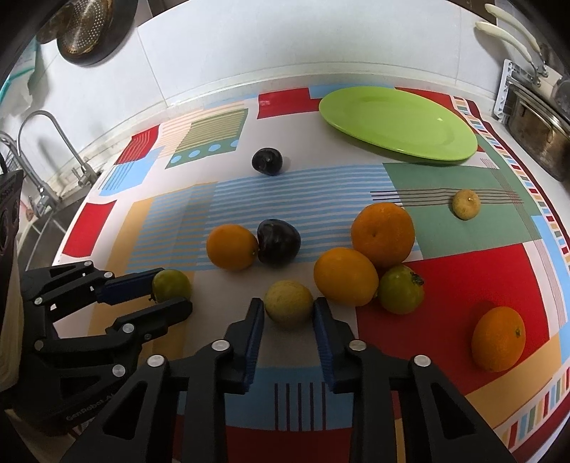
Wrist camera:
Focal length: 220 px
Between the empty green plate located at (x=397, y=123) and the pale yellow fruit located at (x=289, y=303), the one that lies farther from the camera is the empty green plate.
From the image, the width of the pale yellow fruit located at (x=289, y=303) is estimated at 3 centimetres.
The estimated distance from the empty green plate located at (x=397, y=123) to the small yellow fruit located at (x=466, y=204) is 16 centimetres.
